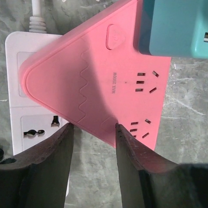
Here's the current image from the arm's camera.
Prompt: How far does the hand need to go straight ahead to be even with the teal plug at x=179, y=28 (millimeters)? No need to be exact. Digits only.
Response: 16

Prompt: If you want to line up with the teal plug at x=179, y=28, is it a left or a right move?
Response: right

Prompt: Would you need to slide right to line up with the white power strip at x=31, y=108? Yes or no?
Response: no

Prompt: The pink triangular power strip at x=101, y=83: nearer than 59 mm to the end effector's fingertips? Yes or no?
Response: yes

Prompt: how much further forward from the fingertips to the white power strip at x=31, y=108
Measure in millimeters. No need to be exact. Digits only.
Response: 11

